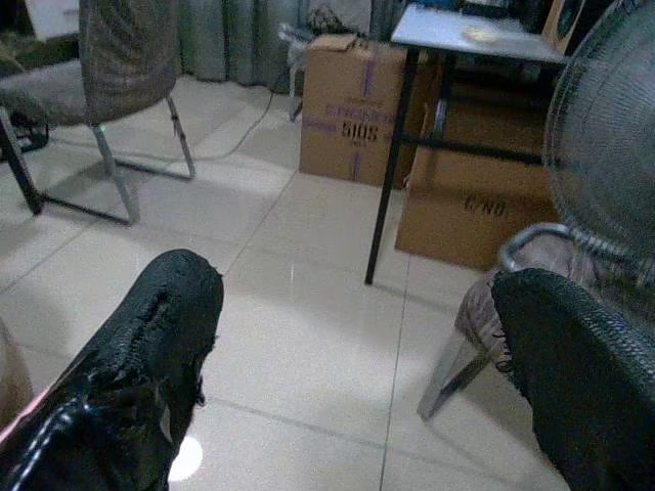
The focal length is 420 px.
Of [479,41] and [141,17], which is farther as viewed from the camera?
[141,17]

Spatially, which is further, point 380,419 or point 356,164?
point 356,164

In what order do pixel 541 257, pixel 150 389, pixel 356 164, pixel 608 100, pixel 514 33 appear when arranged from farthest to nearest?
pixel 356 164 > pixel 514 33 > pixel 541 257 > pixel 608 100 > pixel 150 389

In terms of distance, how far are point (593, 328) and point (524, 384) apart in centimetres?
2.7

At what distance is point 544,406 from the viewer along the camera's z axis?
83mm

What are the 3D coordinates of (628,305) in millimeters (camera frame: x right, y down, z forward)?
(486, 104, 666)

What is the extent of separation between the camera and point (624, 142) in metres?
0.554

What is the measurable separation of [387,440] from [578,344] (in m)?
0.916

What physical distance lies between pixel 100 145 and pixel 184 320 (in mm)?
1402

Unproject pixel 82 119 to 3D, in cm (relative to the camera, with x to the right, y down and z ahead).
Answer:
(-71.6, -35.7, 122.1)

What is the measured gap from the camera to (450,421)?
3.046 feet

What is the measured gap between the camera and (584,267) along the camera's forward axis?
73.7 cm

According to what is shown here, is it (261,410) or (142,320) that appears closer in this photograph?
(142,320)

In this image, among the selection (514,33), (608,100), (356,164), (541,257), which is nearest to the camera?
(608,100)

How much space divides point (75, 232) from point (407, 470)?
122.3cm

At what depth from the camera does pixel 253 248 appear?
1.359m

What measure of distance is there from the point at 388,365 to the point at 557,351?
100.4cm

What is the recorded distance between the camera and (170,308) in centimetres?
7.5

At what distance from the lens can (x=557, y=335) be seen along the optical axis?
0.078 metres

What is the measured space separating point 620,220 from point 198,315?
70.3 cm

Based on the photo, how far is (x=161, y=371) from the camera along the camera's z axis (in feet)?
0.221

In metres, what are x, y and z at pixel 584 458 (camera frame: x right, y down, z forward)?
(0.045, 0.038, 0.072)

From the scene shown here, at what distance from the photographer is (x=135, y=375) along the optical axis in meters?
0.062
